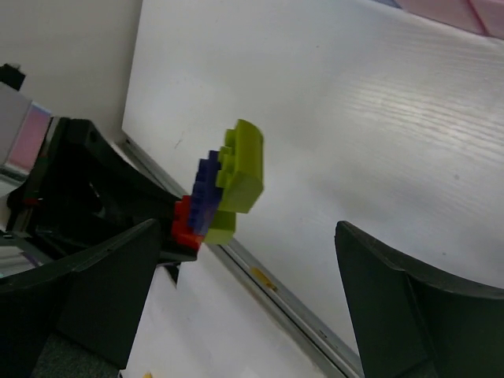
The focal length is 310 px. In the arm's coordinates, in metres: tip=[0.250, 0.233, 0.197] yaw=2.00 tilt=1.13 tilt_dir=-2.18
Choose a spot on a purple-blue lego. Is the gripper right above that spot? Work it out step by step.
Purple-blue lego: at (207, 196)
Going straight down, the gripper lands at: (401, 212)
Gap right in the picture ≈ -0.039 m
Gap up in the picture ≈ 0.015 m
Picture right, in the arm's axes = (cos(yaw), sin(yaw)) = (cos(2.00), sin(2.00)) = (-0.416, 0.909)
Picture up, in the arm's axes = (-sin(yaw), cos(yaw)) = (-0.909, -0.416)
Move = gap right × picture right + gap up × picture up = -0.039 × (-0.416, 0.909) + 0.015 × (-0.909, -0.416) = (0.003, -0.042) m
New position = tip + move = (0.250, 0.233) + (0.003, -0.042) = (0.253, 0.191) m
Length of the move = √(0.003² + (-0.042)²) = 0.042 m
Lined up (within 0.02 m)? 0.042 ≥ 0.02, so no
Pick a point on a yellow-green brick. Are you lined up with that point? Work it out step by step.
Yellow-green brick: at (240, 179)
Going straight down, the gripper lands at: (401, 212)
Gap right in the picture ≈ -0.008 m
Gap up in the picture ≈ 0.023 m
Picture right, in the arm's axes = (cos(yaw), sin(yaw)) = (cos(2.00), sin(2.00)) = (-0.416, 0.909)
Picture up, in the arm's axes = (-sin(yaw), cos(yaw)) = (-0.909, -0.416)
Move = gap right × picture right + gap up × picture up = -0.008 × (-0.416, 0.909) + 0.023 × (-0.909, -0.416) = (-0.018, -0.017) m
New position = tip + move = (0.250, 0.233) + (-0.018, -0.017) = (0.232, 0.216) m
Length of the move = √((-0.018)² + (-0.017)²) = 0.025 m
Lined up (within 0.02 m)? 0.025 ≥ 0.02, so no
